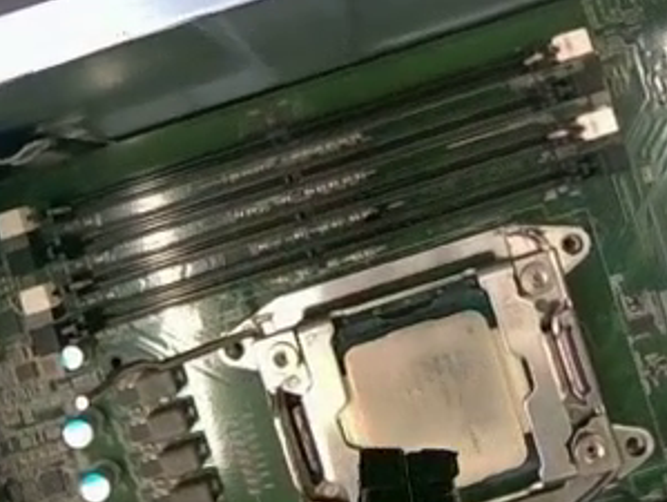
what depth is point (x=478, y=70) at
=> 229 mm
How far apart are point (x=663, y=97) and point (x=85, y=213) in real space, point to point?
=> 157 mm
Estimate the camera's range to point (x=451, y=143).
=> 233 mm
